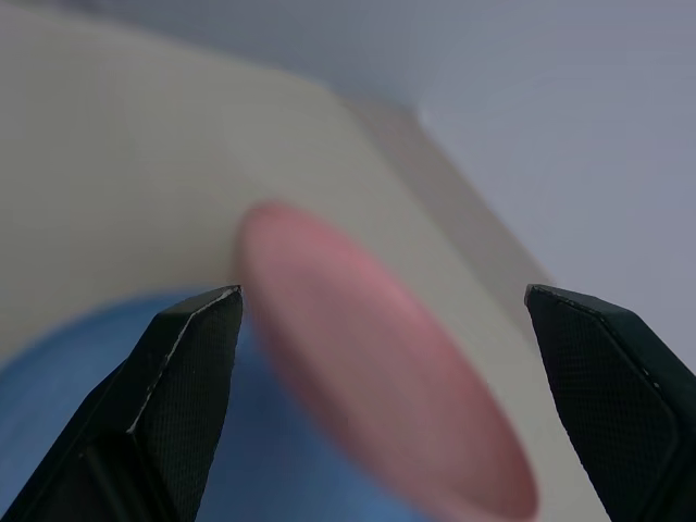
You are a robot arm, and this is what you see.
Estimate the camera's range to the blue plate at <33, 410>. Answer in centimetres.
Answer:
About 12.9 centimetres
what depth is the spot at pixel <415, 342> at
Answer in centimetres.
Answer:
About 28.4 centimetres
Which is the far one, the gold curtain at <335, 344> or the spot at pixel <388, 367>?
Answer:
Can't see any gold curtain
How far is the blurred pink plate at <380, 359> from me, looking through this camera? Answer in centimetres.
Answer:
About 25.2 centimetres
